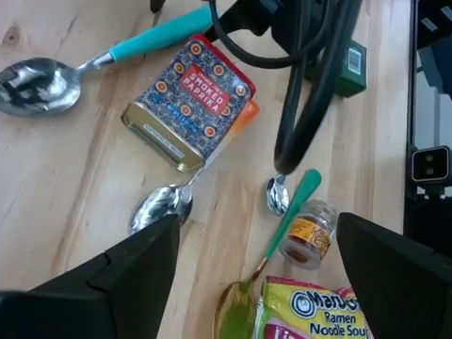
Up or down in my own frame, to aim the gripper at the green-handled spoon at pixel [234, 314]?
down
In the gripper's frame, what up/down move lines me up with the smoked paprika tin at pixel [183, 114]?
up 2.1 cm
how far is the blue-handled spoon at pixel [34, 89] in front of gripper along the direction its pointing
~10.1 cm
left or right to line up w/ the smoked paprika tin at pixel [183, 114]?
left
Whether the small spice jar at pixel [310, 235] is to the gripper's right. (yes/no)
yes
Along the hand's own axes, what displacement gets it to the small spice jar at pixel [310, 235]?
right 5.6 cm, down 8.5 cm, forward 13.0 cm
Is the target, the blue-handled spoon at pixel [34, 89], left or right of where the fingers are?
left
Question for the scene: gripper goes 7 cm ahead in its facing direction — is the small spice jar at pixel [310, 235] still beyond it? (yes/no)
yes
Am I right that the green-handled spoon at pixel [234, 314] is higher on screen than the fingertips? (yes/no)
no
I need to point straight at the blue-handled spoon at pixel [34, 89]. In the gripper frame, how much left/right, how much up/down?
left 13.6 cm, up 3.9 cm
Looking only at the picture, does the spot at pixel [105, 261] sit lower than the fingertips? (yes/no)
yes
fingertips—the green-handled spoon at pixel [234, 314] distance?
~15.5 cm
